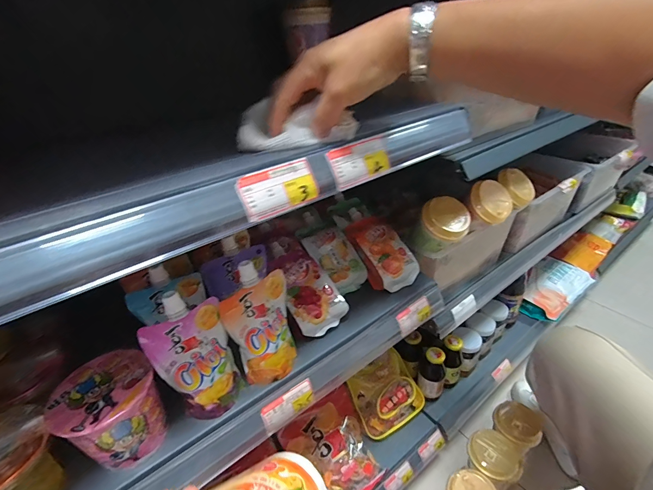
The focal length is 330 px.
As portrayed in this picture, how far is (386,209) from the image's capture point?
819mm

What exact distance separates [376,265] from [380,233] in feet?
0.235

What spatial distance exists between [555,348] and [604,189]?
0.607 m

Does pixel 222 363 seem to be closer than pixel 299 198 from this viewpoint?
No

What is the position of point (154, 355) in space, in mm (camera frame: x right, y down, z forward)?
(-178, 114, 345)

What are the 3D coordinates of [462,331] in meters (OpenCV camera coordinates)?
(0.358, 0.228, 0.873)

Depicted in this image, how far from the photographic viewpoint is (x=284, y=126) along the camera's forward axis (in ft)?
1.062

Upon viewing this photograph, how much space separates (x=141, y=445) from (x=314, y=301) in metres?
0.261

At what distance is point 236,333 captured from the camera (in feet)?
1.282

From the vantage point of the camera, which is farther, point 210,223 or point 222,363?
point 222,363

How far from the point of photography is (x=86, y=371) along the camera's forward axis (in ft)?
1.189

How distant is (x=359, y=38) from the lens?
0.274 meters

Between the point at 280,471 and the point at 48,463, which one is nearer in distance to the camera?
the point at 280,471

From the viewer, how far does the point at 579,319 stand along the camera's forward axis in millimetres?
1327

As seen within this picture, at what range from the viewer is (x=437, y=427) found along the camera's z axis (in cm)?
77.4

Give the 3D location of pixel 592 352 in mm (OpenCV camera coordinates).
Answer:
(427, 172, 533)

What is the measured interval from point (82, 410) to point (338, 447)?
0.502 metres

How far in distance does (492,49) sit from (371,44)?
9.1cm

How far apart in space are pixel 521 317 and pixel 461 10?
1.026m

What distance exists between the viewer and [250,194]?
281mm

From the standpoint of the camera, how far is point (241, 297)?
0.379m

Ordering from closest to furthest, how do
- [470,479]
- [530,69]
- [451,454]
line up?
1. [530,69]
2. [470,479]
3. [451,454]

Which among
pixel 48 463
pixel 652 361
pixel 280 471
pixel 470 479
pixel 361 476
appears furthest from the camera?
pixel 652 361
